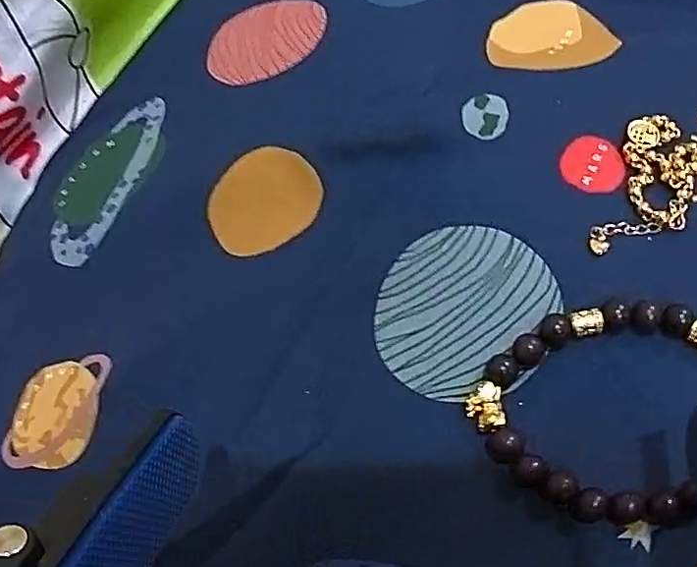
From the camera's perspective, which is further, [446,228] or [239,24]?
[239,24]

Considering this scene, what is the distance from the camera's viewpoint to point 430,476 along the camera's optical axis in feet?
0.435

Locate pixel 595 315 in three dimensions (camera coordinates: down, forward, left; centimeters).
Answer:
(0.8, 13.5, -5.8)

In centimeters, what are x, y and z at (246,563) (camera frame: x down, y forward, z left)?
(6.7, 13.2, 2.6)

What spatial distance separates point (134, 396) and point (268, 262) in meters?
0.054

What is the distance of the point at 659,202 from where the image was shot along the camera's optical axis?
14.9 centimetres

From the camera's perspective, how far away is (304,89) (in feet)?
0.654

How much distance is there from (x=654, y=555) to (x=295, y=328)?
0.341 ft

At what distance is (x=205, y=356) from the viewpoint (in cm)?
16.0

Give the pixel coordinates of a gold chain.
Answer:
(656, 178)

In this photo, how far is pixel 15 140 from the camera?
0.723 feet

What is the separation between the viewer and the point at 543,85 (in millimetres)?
176

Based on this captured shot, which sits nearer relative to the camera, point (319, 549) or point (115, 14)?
point (319, 549)

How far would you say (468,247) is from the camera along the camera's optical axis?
156 mm

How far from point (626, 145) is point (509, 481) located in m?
0.100

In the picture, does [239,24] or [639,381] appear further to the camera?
[239,24]

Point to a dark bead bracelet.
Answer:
(621,410)

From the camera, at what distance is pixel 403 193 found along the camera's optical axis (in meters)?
0.169

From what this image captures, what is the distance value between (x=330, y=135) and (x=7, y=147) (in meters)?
0.141
